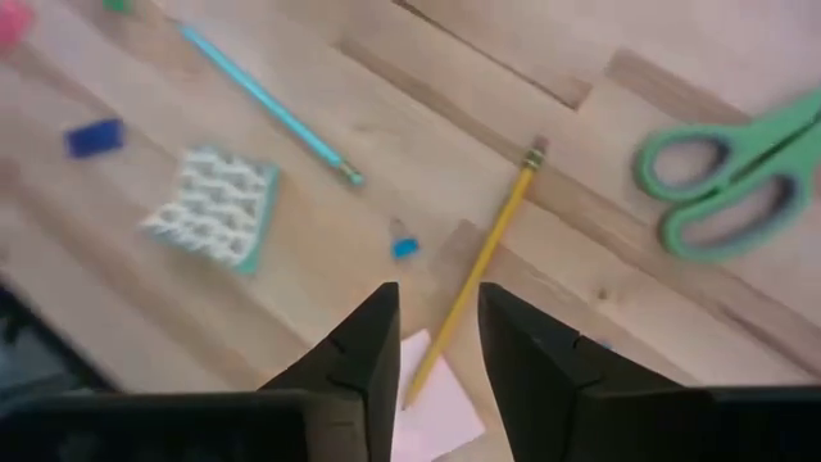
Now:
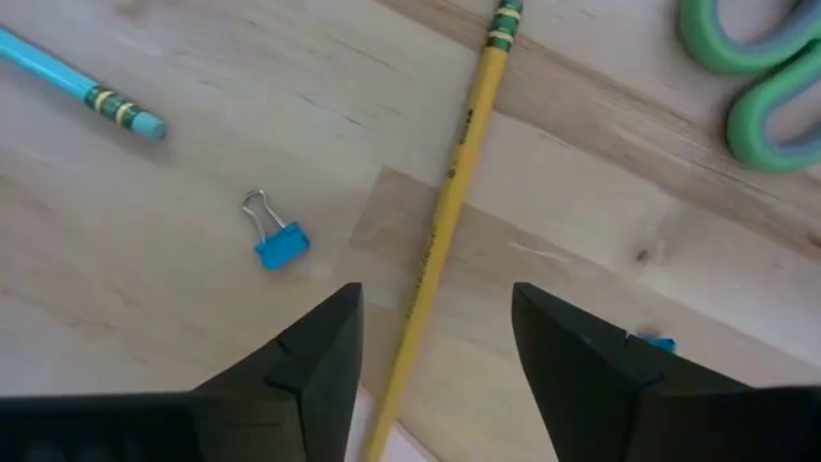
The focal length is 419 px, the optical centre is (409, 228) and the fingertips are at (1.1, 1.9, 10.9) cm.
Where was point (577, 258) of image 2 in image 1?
[563, 289]
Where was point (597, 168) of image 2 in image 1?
[581, 240]
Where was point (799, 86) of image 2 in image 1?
[702, 214]
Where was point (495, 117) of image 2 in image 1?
[524, 202]
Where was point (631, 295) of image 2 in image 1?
[592, 318]
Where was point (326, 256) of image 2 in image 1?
[425, 257]
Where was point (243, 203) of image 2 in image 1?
[390, 223]
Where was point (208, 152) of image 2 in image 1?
[381, 196]
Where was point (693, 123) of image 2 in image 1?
[643, 225]
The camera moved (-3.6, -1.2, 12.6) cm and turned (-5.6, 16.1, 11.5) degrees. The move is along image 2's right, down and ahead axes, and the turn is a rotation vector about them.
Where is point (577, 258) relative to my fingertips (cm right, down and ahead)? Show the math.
Same point in image 1: (563, 289)
Lens distortion: small
With the camera's turn undone = (563, 289) rotated by (5.6, -16.1, -11.5) degrees = (443, 227)
Parallax in x = 443 − 577 = -134 px
Pixels from centre = 443 − 409 = 34 px
Depth = (focal length × move right − pixels from centre × move ahead) / parallax = (419 × (-3.6) − 34 × 12.6) / (-134) = (-1508.4 − 428.4) / (-134) = -1936.8 / (-134) = 14.5 cm
Right of the camera = (x − centre x) × depth / focal length = (577 − 409) × 14.5 / 419 = 5.8 cm
Down from the camera = (y − centre y) × depth / focal length = (258 − 228) × 14.5 / 419 = 1.0 cm
Offset = (right, down, depth) − fingertips = (5.8, 1.0, 14.5) − (1.1, 1.9, 10.9) = (4.7, -0.9, 3.6) cm
Between the fingers? no
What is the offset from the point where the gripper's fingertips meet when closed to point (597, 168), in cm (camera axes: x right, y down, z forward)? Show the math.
Same point in image 1: (581, 240)
Lens distortion: small
With the camera's turn undone = (581, 240) rotated by (5.6, -16.1, -11.5) degrees = (451, 179)
Parallax in x = 451 − 597 = -146 px
Pixels from centre = 451 − 409 = 42 px
Depth = (focal length × move right − pixels from centre × move ahead) / parallax = (419 × (-3.6) − 42 × 12.6) / (-146) = (-1508.4 − 529.2) / (-146) = -2037.6 / (-146) = 14.0 cm
Right of the camera = (x − centre x) × depth / focal length = (597 − 409) × 14.0 / 419 = 6.3 cm
Down from the camera = (y − centre y) × depth / focal length = (168 − 228) × 14.0 / 419 = -2.0 cm
Offset = (right, down, depth) − fingertips = (6.3, -2.0, 14.0) − (1.1, 1.9, 10.9) = (5.2, -3.9, 3.1) cm
Between the fingers? no
